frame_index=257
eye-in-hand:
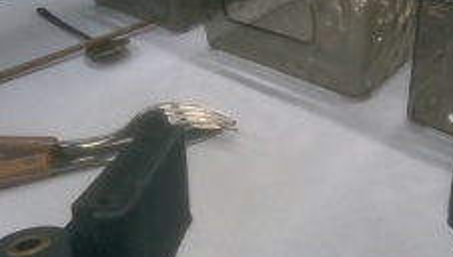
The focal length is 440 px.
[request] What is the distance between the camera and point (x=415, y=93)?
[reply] around 231 millimetres
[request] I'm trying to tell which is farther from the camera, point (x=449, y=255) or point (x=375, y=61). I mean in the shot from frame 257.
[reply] point (x=375, y=61)
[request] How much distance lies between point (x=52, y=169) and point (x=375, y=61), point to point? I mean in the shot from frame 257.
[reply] around 199 millimetres
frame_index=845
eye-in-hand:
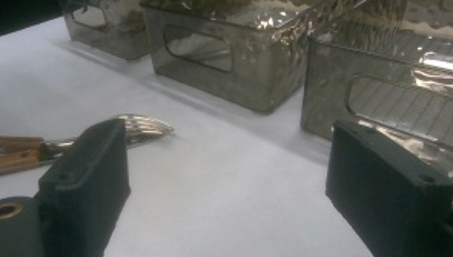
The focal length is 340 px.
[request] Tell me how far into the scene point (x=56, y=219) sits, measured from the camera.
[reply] around 65 millimetres
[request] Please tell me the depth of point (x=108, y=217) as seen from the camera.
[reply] around 81 millimetres
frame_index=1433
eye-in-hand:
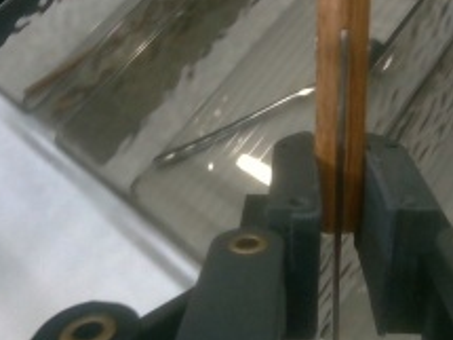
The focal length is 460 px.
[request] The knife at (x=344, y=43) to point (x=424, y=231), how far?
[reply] around 36 millimetres
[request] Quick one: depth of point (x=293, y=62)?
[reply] around 350 millimetres
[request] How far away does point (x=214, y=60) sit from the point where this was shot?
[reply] around 357 millimetres
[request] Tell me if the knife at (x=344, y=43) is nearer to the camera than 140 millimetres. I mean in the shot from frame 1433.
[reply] yes
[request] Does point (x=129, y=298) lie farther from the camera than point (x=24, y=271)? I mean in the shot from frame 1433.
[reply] no
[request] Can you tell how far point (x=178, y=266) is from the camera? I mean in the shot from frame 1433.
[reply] around 307 millimetres
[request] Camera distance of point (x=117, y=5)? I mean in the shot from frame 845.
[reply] around 350 millimetres
